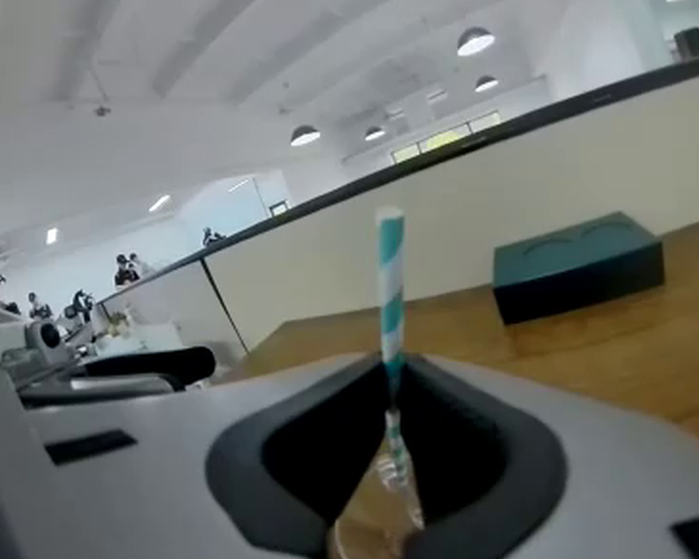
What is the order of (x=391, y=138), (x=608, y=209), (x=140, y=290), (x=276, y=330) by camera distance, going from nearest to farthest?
(x=608, y=209) → (x=276, y=330) → (x=140, y=290) → (x=391, y=138)

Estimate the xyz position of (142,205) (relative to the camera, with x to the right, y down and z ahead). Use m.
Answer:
(-3.863, -1.164, 4.816)

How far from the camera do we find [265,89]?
157.91 inches

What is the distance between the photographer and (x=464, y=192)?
18.96 inches

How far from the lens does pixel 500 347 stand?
0.36 meters

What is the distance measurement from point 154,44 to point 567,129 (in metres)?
4.19

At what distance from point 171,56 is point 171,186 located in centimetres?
180.8

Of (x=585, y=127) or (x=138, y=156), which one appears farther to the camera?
(x=138, y=156)

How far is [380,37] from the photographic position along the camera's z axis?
336.1 centimetres

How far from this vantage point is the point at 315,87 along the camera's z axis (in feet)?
14.26

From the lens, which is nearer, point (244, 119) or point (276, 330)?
point (276, 330)

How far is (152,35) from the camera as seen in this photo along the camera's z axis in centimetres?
229.0

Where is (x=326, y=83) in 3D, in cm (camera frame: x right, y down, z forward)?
(-50.5, -332.0, 426.9)

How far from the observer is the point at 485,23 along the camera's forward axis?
3.08m

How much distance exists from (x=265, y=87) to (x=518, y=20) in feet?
14.23

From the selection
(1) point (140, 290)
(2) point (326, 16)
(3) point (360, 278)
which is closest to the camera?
(3) point (360, 278)

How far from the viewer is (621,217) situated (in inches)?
13.29

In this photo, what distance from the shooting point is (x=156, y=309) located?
133.8 cm

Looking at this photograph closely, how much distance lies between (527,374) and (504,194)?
31.0cm

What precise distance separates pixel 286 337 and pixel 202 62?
163.99 inches

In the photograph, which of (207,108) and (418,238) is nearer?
(418,238)

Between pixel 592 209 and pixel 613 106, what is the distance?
184 millimetres

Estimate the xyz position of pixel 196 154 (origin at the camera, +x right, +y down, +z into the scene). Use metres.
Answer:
(-2.442, -1.814, 4.047)
